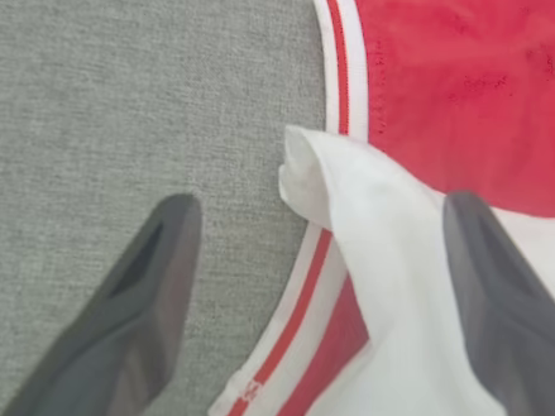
Estimate depth: the point at (108, 81).
=> 20 cm.
Estimate depth: the point at (221, 196).
=> 20 cm.
Estimate depth: the point at (311, 285).
=> 19 cm.
